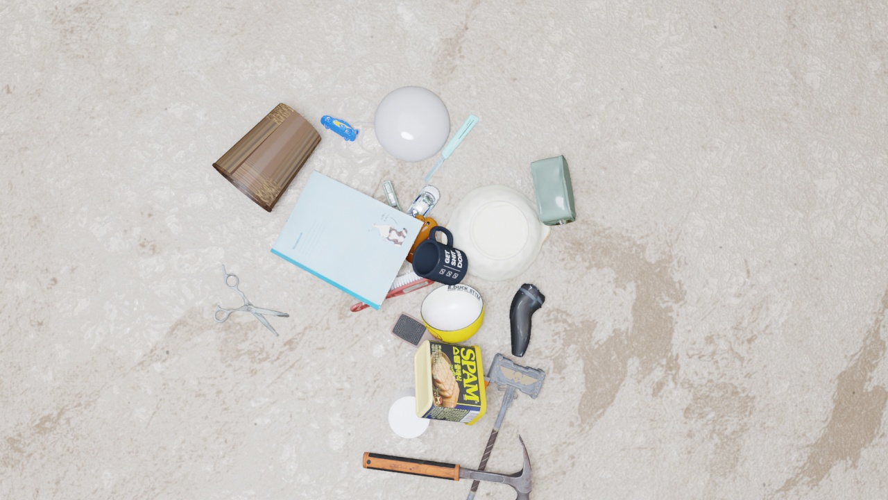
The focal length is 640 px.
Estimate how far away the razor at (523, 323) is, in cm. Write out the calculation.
Edge pixels: (536, 286), (512, 354)
True span across the view ≈ 13.6 cm
Span in the image = sqrt((536 - 512)^2 + (354 - 286)^2) = 72 px
Depth = focal length * true span / span in the image = 640 * 13.6 / 72 = 120.9 cm
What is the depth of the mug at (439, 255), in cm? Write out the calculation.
Edge pixels: (440, 226), (440, 283)
True span across the view ≈ 10.5 cm
Span in the image = 283 - 226 = 57 px
Depth = focal length * true span / span in the image = 640 * 10.5 / 57 = 117.9 cm
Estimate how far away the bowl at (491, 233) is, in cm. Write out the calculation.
Edge pixels: (468, 192), (524, 272)
True span across the view ≈ 18.4 cm
Span in the image = sqrt((524 - 468)^2 + (272 - 192)^2) = 98 px
Depth = focal length * true span / span in the image = 640 * 18.4 / 98 = 120.2 cm
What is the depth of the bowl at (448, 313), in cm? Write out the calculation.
Edge pixels: (420, 313), (483, 313)
True span across the view ≈ 11.8 cm
Span in the image = 483 - 420 = 63 px
Depth = focal length * true span / span in the image = 640 * 11.8 / 63 = 119.9 cm
